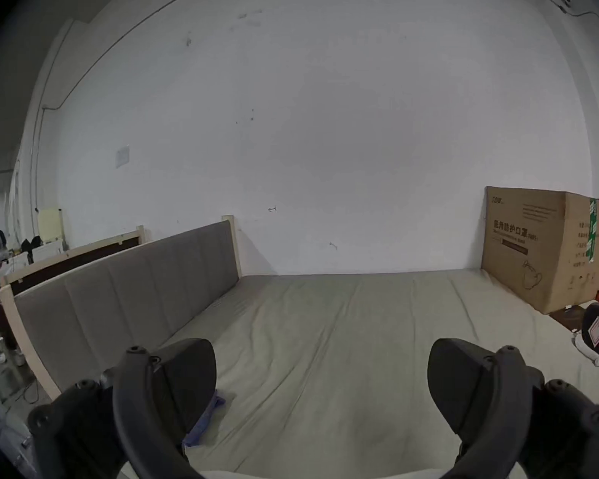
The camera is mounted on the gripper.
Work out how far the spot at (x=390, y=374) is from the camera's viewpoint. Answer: 442 millimetres
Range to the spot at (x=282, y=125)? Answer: 1081 millimetres
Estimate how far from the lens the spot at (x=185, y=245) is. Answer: 839 millimetres
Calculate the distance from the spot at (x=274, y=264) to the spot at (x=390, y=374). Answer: 916 millimetres
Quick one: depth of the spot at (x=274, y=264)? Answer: 1258 millimetres
